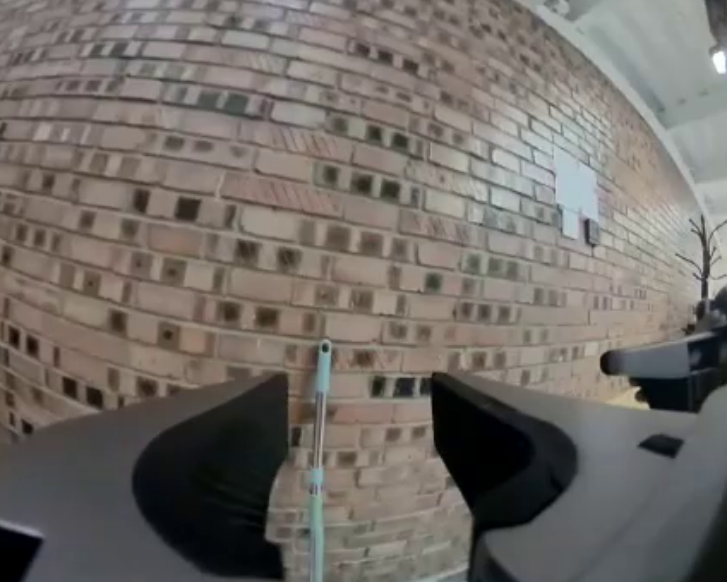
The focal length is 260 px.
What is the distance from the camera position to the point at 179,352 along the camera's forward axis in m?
0.447

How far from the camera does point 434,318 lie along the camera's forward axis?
1.919 feet

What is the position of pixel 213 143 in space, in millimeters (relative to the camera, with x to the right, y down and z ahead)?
(-307, -287, 424)

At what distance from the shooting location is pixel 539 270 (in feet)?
2.218

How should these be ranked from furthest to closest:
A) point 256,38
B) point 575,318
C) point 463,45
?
point 575,318 → point 463,45 → point 256,38

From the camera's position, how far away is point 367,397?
558mm

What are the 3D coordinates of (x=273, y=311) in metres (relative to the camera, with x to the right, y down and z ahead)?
(-0.173, 0.042, 0.489)

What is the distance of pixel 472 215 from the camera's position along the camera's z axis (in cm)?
59.3

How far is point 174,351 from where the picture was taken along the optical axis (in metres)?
0.444

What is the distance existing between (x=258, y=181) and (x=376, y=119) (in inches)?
11.86

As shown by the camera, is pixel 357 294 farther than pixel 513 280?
No

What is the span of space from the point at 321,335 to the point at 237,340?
16.3 cm

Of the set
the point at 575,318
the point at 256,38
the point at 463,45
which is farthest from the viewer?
the point at 575,318

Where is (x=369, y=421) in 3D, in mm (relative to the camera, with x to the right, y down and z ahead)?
(13, 293, 565)

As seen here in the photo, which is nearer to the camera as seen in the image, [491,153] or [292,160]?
[292,160]

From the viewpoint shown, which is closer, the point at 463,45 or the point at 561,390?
the point at 463,45

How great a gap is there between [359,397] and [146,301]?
471mm

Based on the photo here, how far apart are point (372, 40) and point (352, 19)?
0.090 meters

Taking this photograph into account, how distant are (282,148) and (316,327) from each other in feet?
1.212

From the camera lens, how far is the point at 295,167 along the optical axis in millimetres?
473

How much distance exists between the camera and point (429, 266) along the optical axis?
57.0cm

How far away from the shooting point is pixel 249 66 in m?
0.418

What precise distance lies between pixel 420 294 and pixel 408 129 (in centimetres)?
38.9
